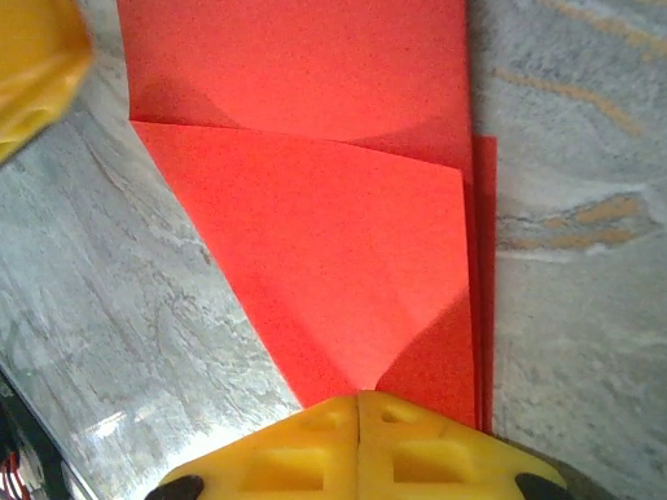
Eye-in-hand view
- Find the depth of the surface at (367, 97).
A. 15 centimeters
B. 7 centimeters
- B
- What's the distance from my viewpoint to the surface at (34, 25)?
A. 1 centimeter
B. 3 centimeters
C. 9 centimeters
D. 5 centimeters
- C
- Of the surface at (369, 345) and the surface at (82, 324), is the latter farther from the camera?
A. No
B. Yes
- B
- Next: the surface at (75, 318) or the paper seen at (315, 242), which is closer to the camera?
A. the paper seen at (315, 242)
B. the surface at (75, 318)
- A
